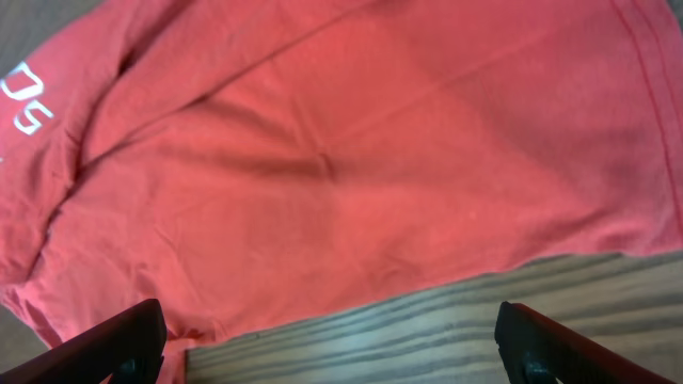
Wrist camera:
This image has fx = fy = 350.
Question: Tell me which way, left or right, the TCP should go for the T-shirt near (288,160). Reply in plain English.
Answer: Compared with the jaws, the T-shirt is off to the left.

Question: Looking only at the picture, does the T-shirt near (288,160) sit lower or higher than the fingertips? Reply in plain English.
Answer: The T-shirt near (288,160) is higher in the picture.

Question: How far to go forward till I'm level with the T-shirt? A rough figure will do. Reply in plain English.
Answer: The gripper's remaining advance to be level with the T-shirt is 143 mm.

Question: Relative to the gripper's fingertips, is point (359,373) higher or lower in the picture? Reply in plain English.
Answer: In the picture, point (359,373) appears lower than the gripper's fingertips.

